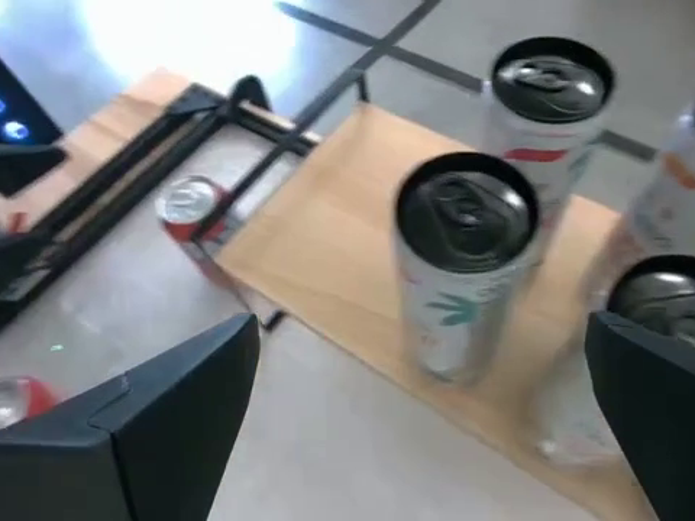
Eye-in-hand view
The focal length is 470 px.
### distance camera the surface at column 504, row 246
16.2 cm.

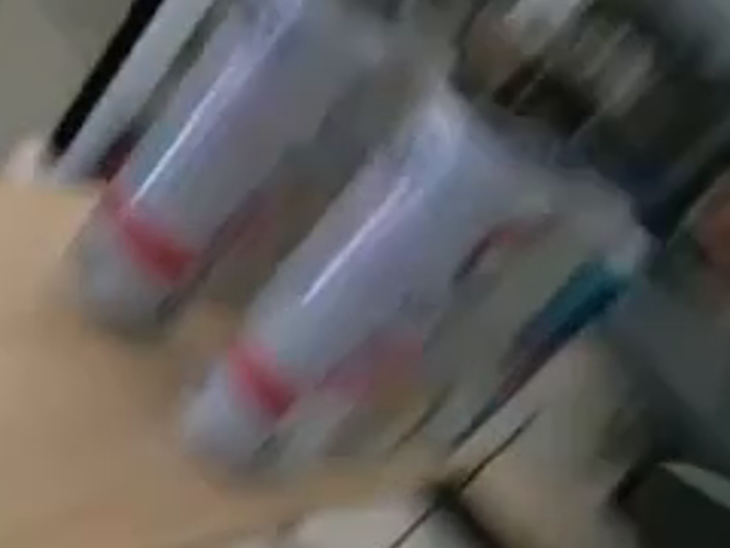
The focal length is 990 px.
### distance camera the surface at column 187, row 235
38.1 cm.

